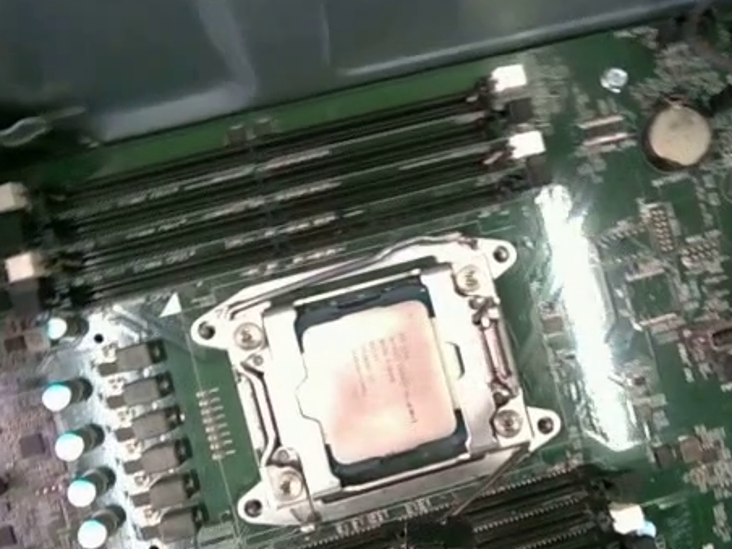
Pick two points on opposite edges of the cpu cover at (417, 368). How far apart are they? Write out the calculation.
Actual size ≈ 8.3 cm
Endpoints: (247, 417), (509, 343)
Apparent size = sqrt((509 - 247)^2 + (417 - 343)^2) = 272 px
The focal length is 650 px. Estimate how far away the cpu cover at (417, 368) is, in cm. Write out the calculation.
Depth = focal length * actual size / apparent size = 650 * 8.3 / 272 = 19.8 cm
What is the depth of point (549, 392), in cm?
20.5
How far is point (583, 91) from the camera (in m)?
0.21
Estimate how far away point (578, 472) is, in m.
0.20
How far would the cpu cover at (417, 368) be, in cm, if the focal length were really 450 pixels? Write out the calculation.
Depth = focal length * actual size / apparent size = 450 * 8.3 / 272 = 13.7 cm
